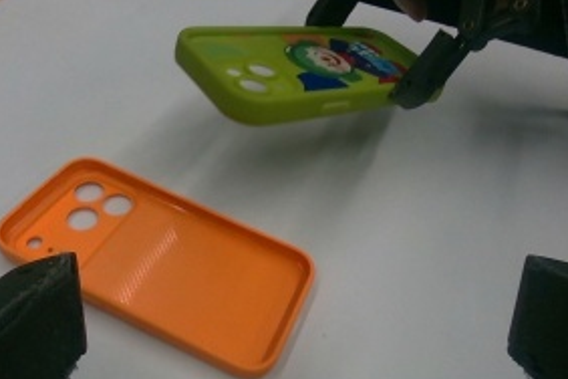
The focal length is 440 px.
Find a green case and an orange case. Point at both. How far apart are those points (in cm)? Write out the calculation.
Green case: at (280, 73), depth ≈ 21.8 cm
Orange case: at (184, 273), depth ≈ 22.7 cm
Difference across the image ≈ 11.2 cm
Depth difference = 22.7 - 21.8 = 0.9 cm
Total distance = √(difference across the image² + depth difference²) = √(11.2² + 0.9²) = 11.2 cm
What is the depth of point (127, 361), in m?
0.20
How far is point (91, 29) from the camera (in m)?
0.37
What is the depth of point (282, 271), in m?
0.23
